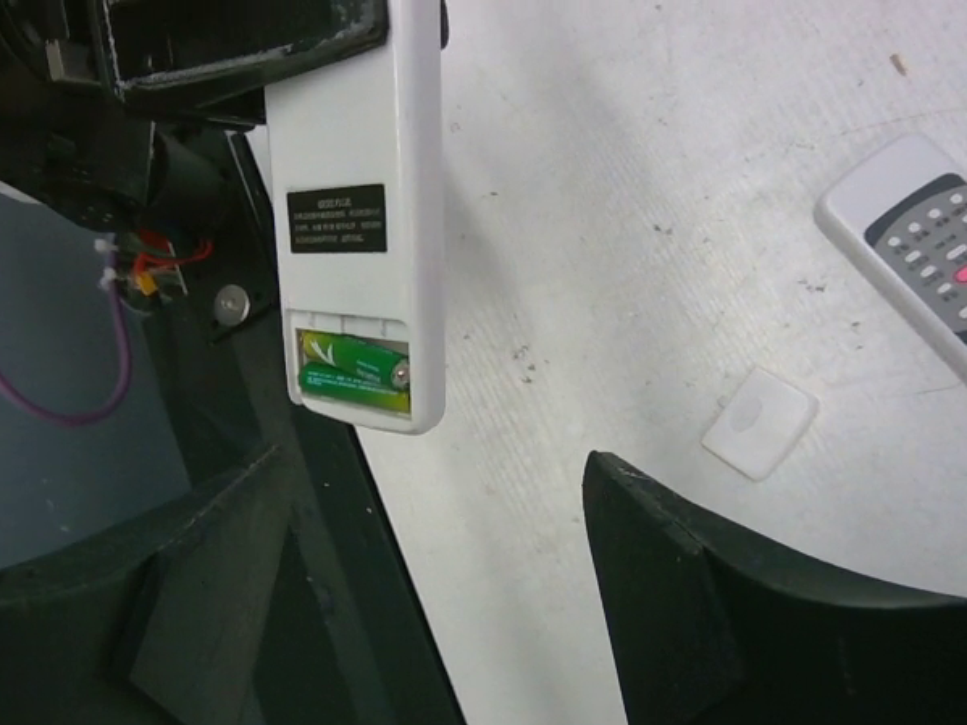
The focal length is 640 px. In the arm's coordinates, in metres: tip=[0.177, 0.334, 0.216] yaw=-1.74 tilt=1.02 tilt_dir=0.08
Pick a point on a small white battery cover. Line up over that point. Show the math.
Small white battery cover: pixel (767, 415)
Spot straight below the gripper: (585, 458)
Error right in the picture ≈ 0.090 m
Error up in the picture ≈ 0.020 m
Picture right, in the arm's axes = (cos(yaw), sin(yaw)) = (cos(-1.74), sin(-1.74)) = (-0.168, -0.986)
Picture up, in the arm's axes = (-sin(yaw), cos(yaw)) = (0.986, -0.168)
Move = error right × picture right + error up × picture up = 0.090 × (-0.168, -0.986) + 0.020 × (0.986, -0.168) = (0.005, -0.092) m
Goal = tip + move = (0.177, 0.334) + (0.005, -0.092) = (0.182, 0.242) m
Distance to move = √(0.005² + (-0.092)²) = 0.092 m
Already lined up (within 0.02 m)? 0.092 ≥ 0.02, so no
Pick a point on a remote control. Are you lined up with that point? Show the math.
Remote control: pixel (893, 213)
Spot straight below the gripper: (585, 458)
Error right in the picture ≈ 0.144 m
Error up in the picture ≈ 0.111 m
Picture right, in the arm's axes = (cos(yaw), sin(yaw)) = (cos(-1.74), sin(-1.74)) = (-0.168, -0.986)
Picture up, in the arm's axes = (-sin(yaw), cos(yaw)) = (0.986, -0.168)
Move = error right × picture right + error up × picture up = 0.144 × (-0.168, -0.986) + 0.111 × (0.986, -0.168) = (0.085, -0.161) m
Goal = tip + move = (0.177, 0.334) + (0.085, -0.161) = (0.262, 0.173) m
Distance to move = √(0.085² + (-0.161)²) = 0.182 m
Lined up (within 0.02 m)? 0.182 ≥ 0.02, so no
